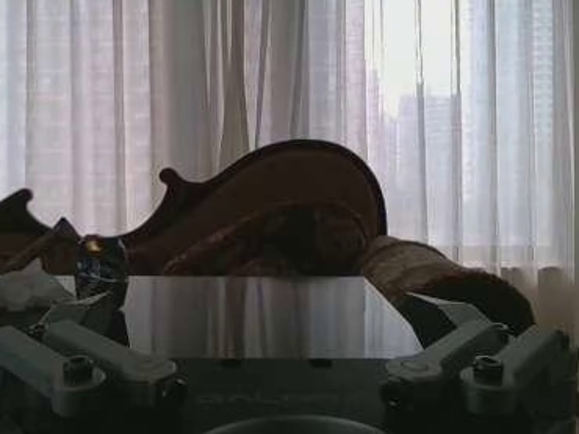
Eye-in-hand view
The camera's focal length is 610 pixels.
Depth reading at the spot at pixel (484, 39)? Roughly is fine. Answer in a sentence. Judging by eye, the spot at pixel (484, 39) is 2.9 meters from the camera.
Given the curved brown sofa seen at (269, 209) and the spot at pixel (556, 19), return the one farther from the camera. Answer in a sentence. Measured from the camera, the farther of the curved brown sofa seen at (269, 209) and the spot at pixel (556, 19) is the spot at pixel (556, 19).
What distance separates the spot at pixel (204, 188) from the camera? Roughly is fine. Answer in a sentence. The camera depth at the spot at pixel (204, 188) is 2.3 meters.
